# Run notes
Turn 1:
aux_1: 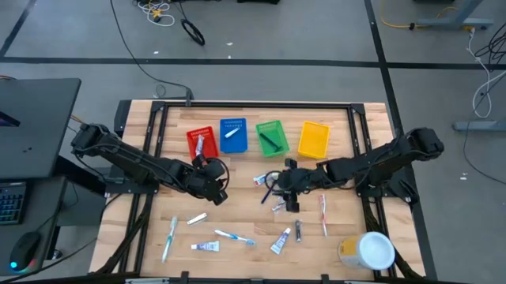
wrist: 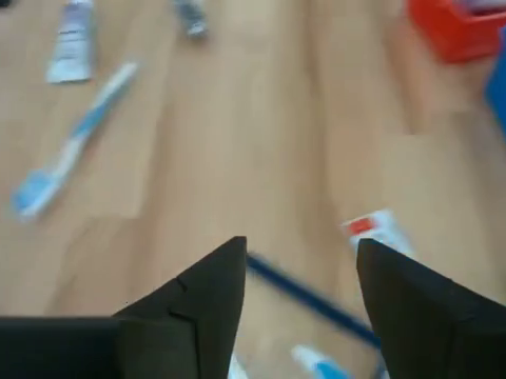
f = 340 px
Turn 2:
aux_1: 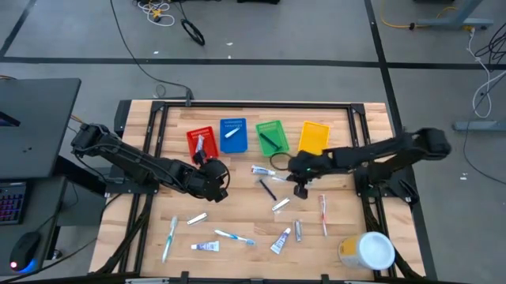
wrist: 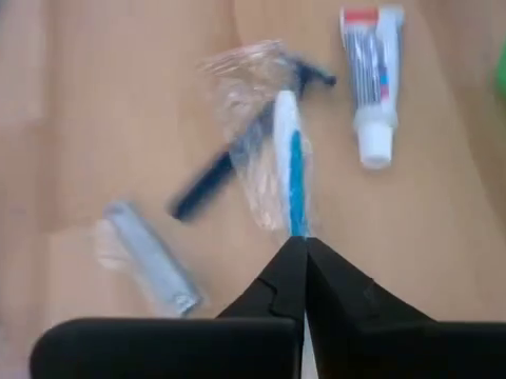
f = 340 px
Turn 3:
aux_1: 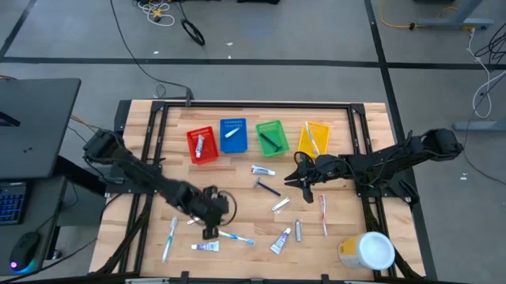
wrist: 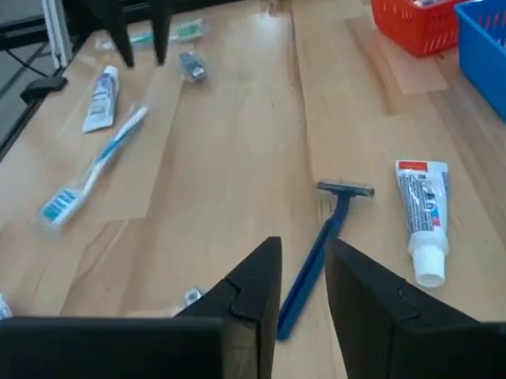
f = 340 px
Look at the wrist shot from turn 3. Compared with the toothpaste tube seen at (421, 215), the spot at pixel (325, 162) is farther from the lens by 0.072 m.
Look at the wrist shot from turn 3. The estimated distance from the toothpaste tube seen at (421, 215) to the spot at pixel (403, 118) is 0.118 m.
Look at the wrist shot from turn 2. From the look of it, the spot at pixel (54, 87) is 0.241 m from the camera.
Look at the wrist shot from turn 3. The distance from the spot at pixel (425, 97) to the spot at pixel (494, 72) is 0.058 m.
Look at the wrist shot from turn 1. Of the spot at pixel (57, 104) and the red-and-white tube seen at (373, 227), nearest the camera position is the red-and-white tube seen at (373, 227).
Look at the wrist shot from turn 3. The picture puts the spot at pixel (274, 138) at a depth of 0.311 m.
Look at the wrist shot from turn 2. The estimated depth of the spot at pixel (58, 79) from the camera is 0.242 m.
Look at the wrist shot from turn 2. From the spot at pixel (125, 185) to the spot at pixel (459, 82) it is 0.201 m.
